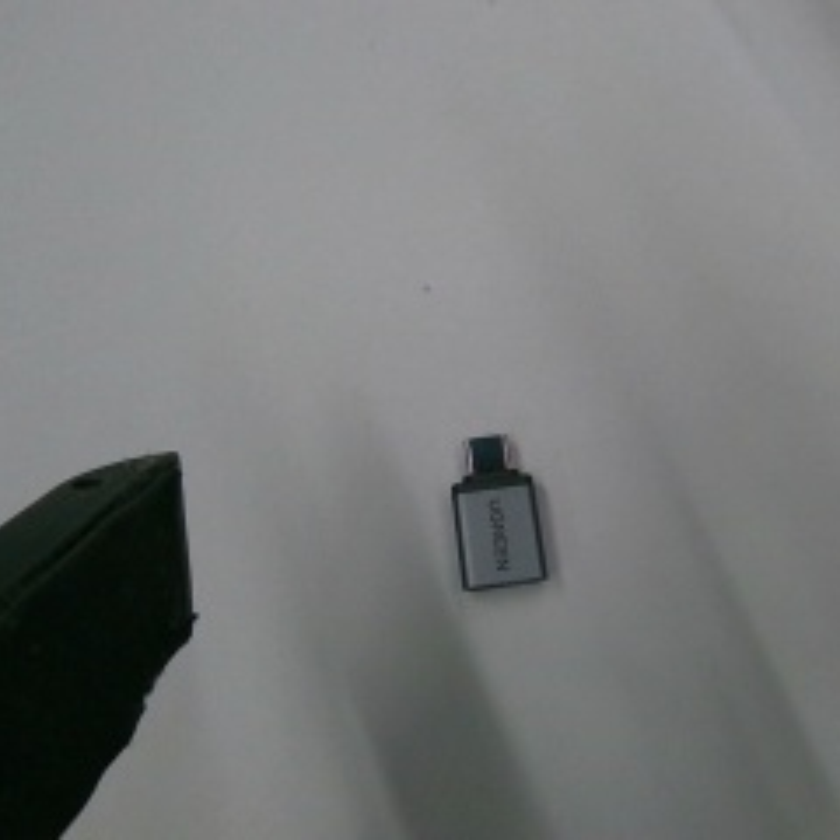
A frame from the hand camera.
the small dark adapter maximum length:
1.1 inches
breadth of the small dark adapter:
0.6 inches
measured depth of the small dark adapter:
5.3 inches
